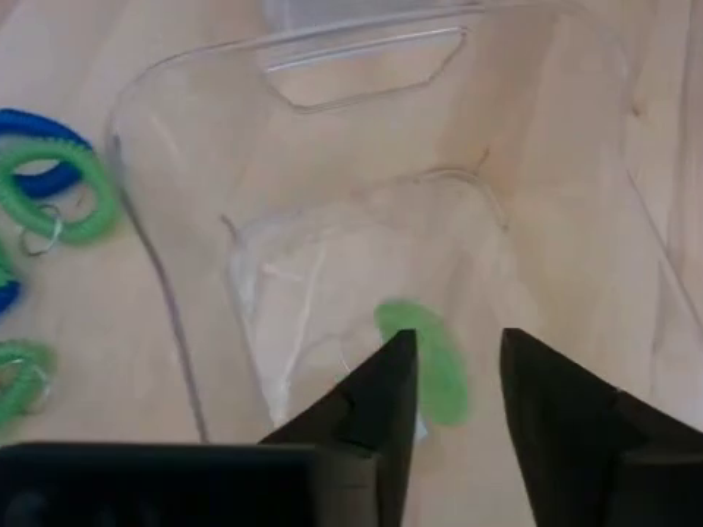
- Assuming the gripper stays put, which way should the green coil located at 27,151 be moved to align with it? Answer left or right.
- right
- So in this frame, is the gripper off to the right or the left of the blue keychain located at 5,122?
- right
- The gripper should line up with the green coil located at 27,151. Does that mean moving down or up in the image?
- up
